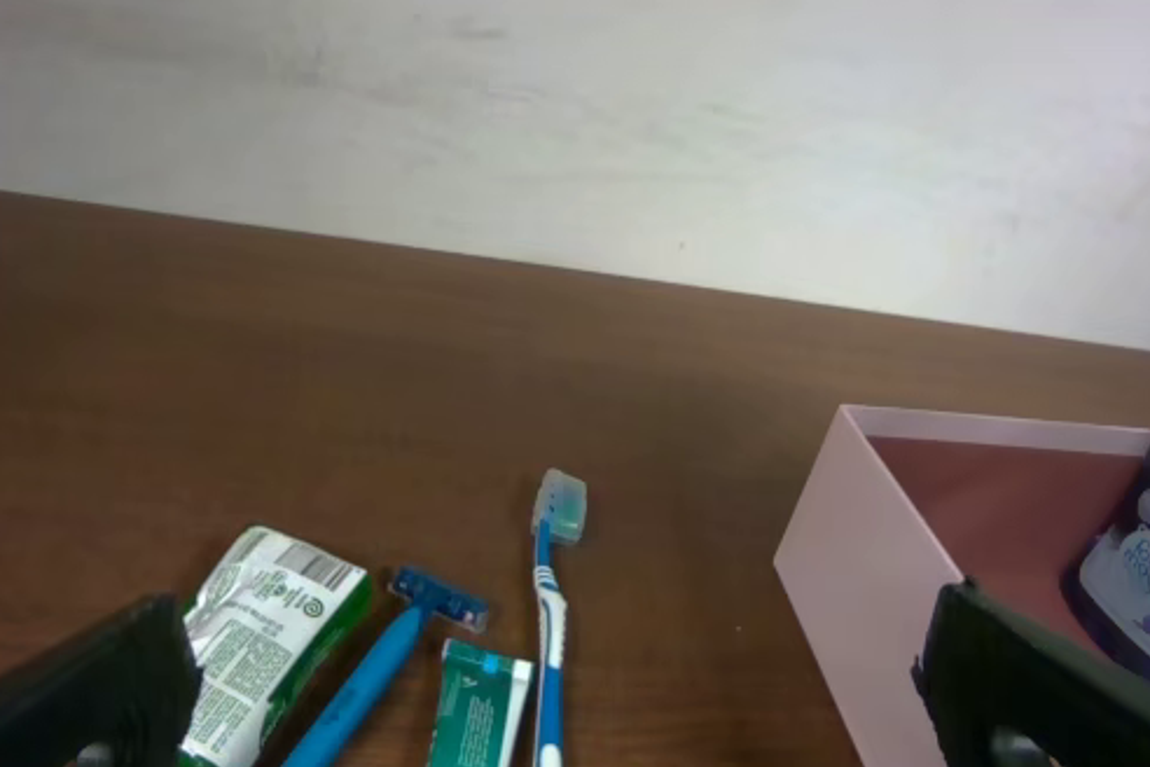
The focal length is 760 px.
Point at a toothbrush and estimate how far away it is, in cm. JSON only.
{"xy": [559, 496], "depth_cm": 36.0}
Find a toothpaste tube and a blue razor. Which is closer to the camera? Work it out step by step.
Toothpaste tube: at (487, 679), depth ~ 27.1 cm
Blue razor: at (435, 597), depth ~ 30.0 cm
Compare the depths: 27.1 < 30.0
Answer: toothpaste tube
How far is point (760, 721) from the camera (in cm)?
28.7
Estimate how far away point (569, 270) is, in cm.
63.1
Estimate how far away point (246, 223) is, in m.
0.609
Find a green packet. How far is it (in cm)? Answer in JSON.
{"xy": [279, 604], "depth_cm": 25.7}
